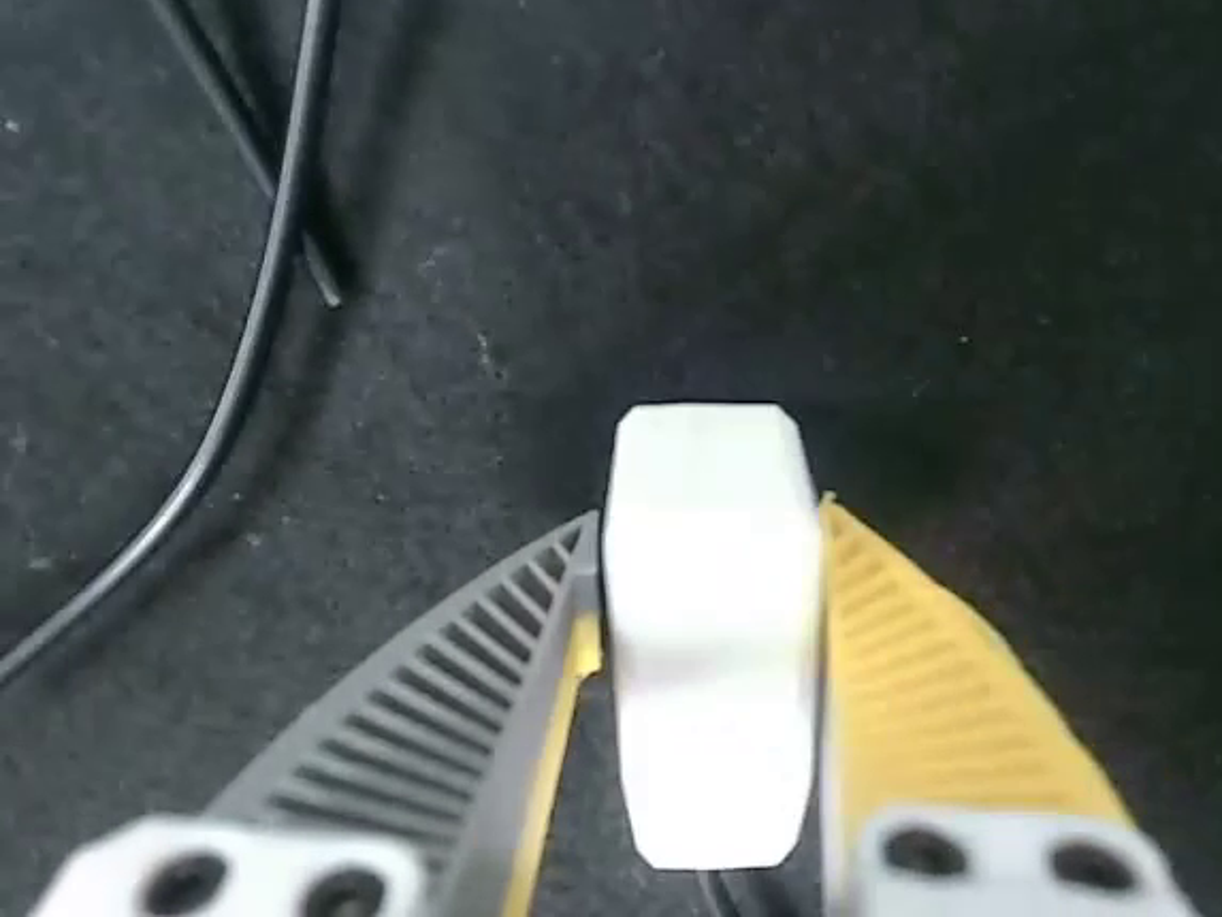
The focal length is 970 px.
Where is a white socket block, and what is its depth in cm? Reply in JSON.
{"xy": [713, 521], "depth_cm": 10.2}
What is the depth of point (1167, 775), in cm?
13.1
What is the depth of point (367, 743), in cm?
8.5
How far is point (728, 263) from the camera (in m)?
0.12
